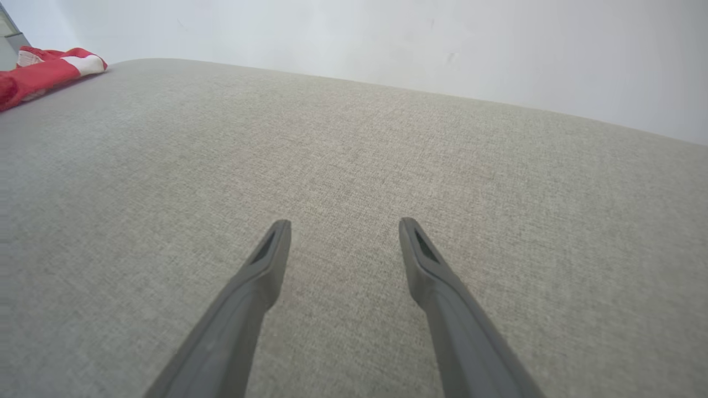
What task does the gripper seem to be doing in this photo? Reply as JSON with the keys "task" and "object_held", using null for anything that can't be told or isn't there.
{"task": null, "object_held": null}
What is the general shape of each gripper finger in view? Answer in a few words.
Long and narrow, with a tapered tip.
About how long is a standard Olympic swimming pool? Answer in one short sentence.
A standard Olympic swimming pool is 50 metres long.
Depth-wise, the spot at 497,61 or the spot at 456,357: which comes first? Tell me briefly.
Should be the spot at 456,357.
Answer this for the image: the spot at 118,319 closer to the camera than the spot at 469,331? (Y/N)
N
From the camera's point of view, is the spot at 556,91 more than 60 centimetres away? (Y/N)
N
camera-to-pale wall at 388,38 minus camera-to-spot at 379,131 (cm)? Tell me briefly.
It's 21.5 centimetres farther away.
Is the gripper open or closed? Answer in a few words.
It is open.
